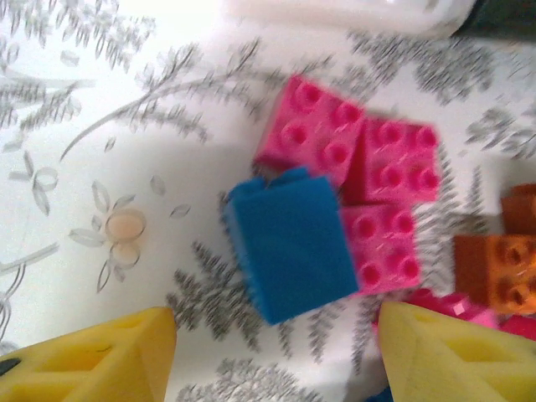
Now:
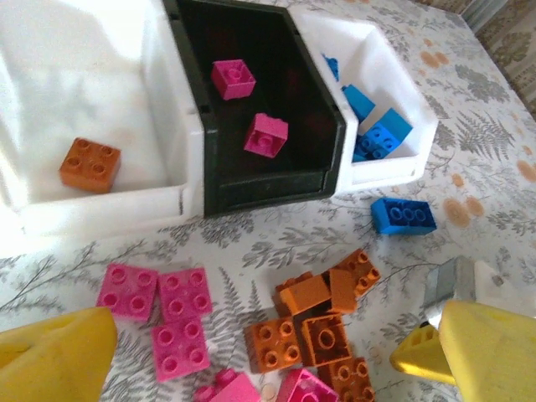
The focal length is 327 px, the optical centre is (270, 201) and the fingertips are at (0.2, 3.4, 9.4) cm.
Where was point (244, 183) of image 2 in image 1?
out of view
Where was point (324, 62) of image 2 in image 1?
out of view
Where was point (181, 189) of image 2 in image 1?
out of view
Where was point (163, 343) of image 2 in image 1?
[362, 237]
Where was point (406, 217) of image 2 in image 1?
out of view
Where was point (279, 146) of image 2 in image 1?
out of view
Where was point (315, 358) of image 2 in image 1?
out of view
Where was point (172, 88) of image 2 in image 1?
out of view
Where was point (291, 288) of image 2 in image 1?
out of view
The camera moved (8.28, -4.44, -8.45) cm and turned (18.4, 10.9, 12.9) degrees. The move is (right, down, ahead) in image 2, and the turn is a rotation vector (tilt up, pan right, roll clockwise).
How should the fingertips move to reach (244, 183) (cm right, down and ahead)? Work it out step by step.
In image 1: out of view, so can't triangulate
Depth by eye ≈ 24.2 cm
Right of the camera = (x - centre x) * depth / focal length = (244 - 270) * 24.2 / 327 = -1.9 cm
Down from the camera = (y - centre y) * depth / focal length = (183 - 201) * 24.2 / 327 = -1.3 cm
Offset = (right, down, depth) - fingertips = (-1.9, -1.3, 24.2) - (0.2, 3.4, 9.4) = (-2.1, -4.7, 14.8) cm
Between the fingers? no
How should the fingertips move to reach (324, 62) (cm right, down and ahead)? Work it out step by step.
In image 1: out of view, so can't triangulate
Depth by eye ≈ 29.3 cm
Right of the camera ≈ 4.8 cm
Down from the camera ≈ -12.6 cm
Offset = (right, down, depth) - fingertips = (4.8, -12.6, 29.3) - (0.2, 3.4, 9.4) = (4.6, -16.0, 19.9) cm
Between the fingers? no
